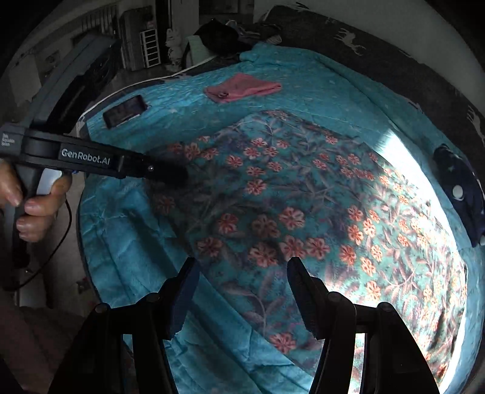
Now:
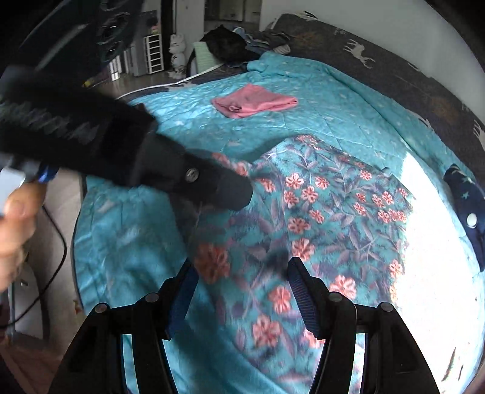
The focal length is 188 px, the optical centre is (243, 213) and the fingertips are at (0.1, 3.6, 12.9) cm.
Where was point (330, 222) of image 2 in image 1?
[287, 171]
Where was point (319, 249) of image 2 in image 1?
[270, 186]
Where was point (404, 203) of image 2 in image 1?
[373, 165]
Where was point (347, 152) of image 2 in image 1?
[318, 123]
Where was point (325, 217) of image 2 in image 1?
[283, 167]
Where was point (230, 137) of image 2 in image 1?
[214, 117]
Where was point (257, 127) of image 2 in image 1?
[238, 108]
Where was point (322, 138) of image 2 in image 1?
[296, 113]
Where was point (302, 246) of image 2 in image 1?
[256, 184]
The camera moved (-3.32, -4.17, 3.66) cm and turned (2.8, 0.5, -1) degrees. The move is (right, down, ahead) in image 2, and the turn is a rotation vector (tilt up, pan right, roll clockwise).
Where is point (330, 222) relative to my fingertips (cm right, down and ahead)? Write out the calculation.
Match in image 1: (287, 171)
Lens distortion: too large to triangulate
Depth by eye: about 15.2 cm
Right of the camera: about 7.6 cm
Down from the camera: about 0.8 cm
Offset = (right, down, depth) - fingertips = (7.6, 0.8, 15.2) - (0.1, 3.6, 12.9) = (7.5, -2.8, 2.3) cm
Between the fingers? no
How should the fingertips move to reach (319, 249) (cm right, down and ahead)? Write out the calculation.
Match in image 1: (270, 186)
Lens distortion: small
Corrected for the turn = (270, 186) rotated by (-2.8, -0.5, 1) degrees = (269, 196)
Disparity in y = 196 - 249 = -53 px
Pixels from centre = 196 - 213 = -17 px
Depth = (focal length * move down - pixels from centre * move ahead) / disparity = (188 * (-4.17) - (-17) * 3.66) / (-53) = (-783.96 - (-62.22)) / (-53) = -721.74 / (-53) = 13.6 cm
Right of the camera: about 5.8 cm
Down from the camera: about 2.8 cm
Offset = (right, down, depth) - fingertips = (5.8, 2.8, 13.6) - (0.1, 3.6, 12.9) = (5.7, -0.8, 0.7) cm
Between the fingers? no
